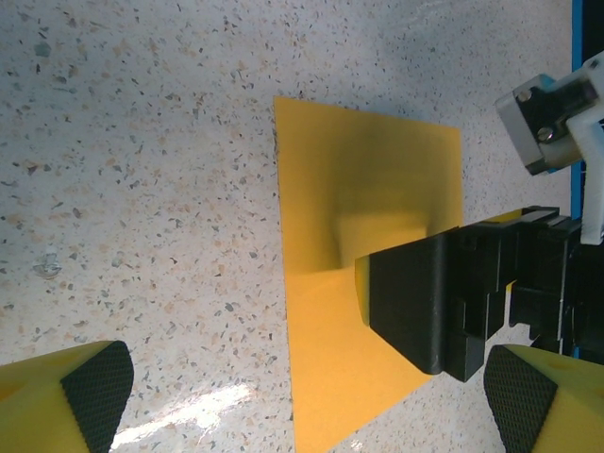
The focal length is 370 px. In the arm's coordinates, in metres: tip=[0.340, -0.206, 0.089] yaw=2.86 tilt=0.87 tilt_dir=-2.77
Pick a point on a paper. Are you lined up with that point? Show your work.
Paper: at (370, 181)
Going straight down, the gripper lands at: (177, 310)
Error right in the picture ~ 0.124 m
Error up in the picture ~ 0.064 m
Picture right, in the arm's axes = (cos(yaw), sin(yaw)) = (cos(2.86), sin(2.86)) = (-0.961, 0.278)
Picture up, in the arm's axes = (-sin(yaw), cos(yaw)) = (-0.278, -0.961)
Move = error right * picture right + error up * picture up = 0.124 * (-0.961, 0.278) + 0.064 * (-0.278, -0.961) = (-0.137, -0.027) m
New position = tip + move = (0.340, -0.206) + (-0.137, -0.027) = (0.203, -0.233) m
Length of the move = sqrt((-0.137)**2 + (-0.027)**2) = 0.140 m
Lined up (within 0.02 m)? 0.140 >= 0.02, so no
